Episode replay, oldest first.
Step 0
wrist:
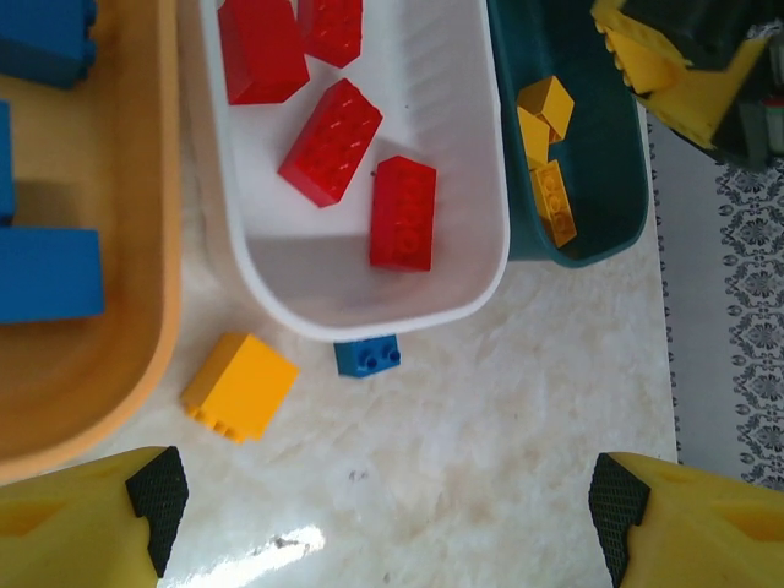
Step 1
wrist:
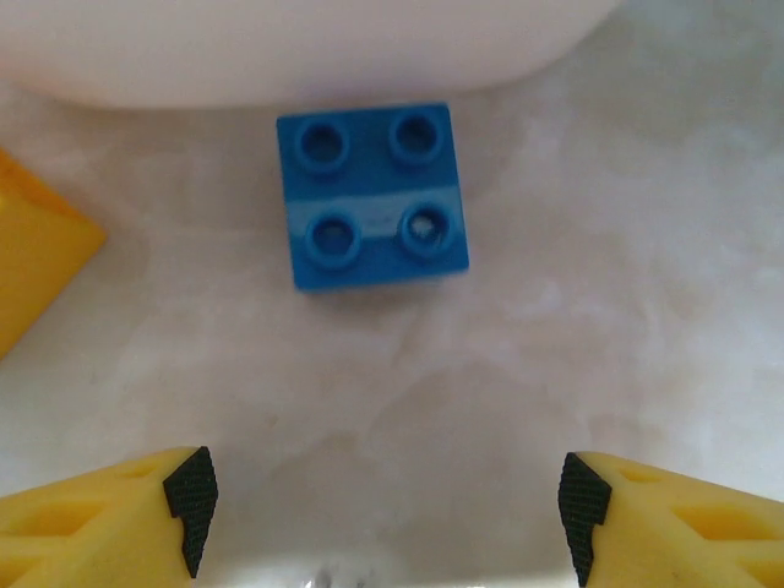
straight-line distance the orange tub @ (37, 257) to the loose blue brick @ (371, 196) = 6.0 centimetres
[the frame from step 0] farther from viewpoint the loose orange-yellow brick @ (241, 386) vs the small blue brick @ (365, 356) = the small blue brick
